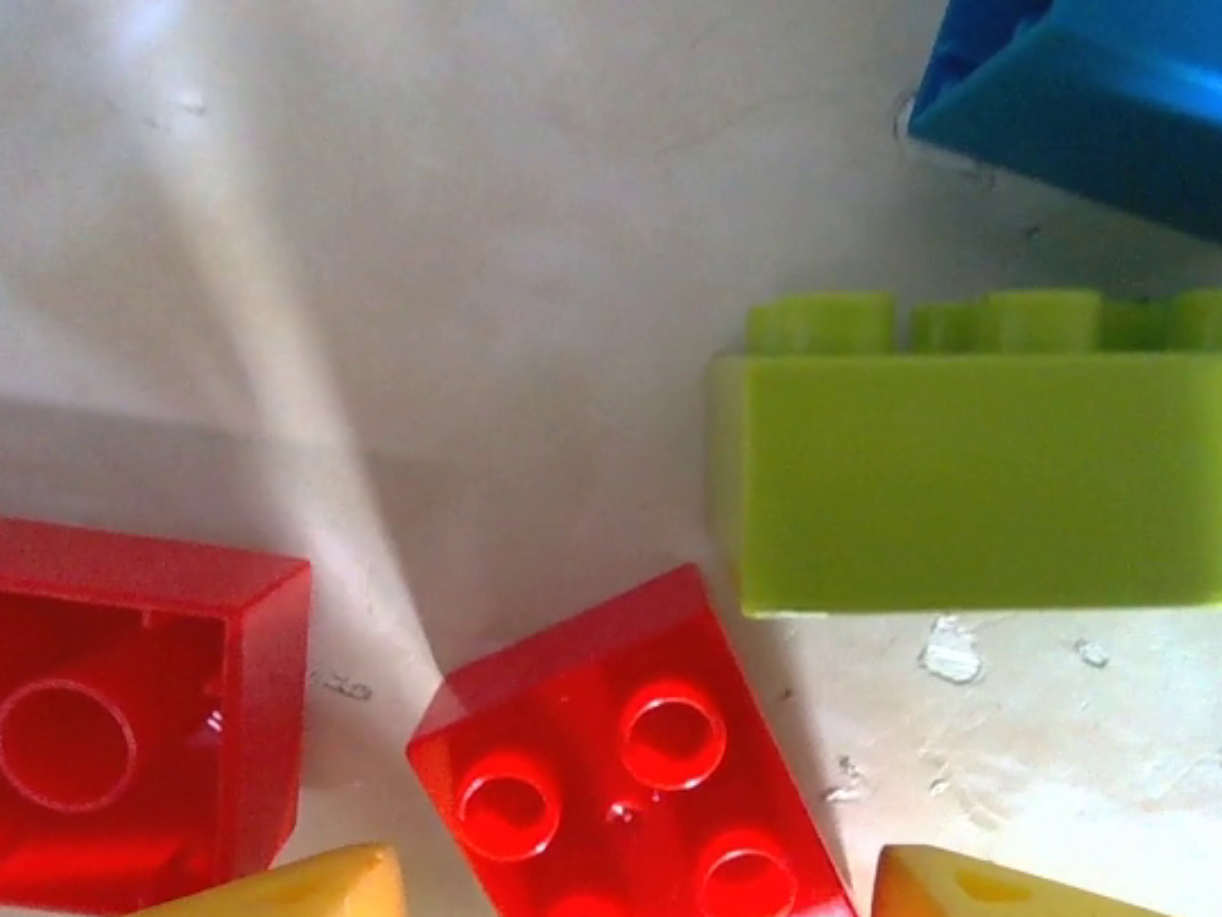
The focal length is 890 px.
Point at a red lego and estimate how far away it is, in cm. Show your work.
Location: (603, 770)
Endpoints: (481, 882), (775, 746)
Size in the image = sqrt((775 - 481)**2 + (882 - 746)**2) = 324 px
True size ~ 3.1 cm
Distance from the camera = focal length * true size / size in the image = 890 * 3.1 / 324 = 8.5 cm
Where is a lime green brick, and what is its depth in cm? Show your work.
Location: (1071, 447)
Endpoints: (1033, 292), (1037, 605)
Size in the image = sqrt((1037 - 1033)**2 + (605 - 292)**2) = 313 px
True size ~ 2.4 cm
Distance from the camera = focal length * true size / size in the image = 890 * 2.4 / 313 = 6.8 cm
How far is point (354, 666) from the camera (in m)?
0.10
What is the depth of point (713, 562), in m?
0.10
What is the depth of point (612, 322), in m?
0.09
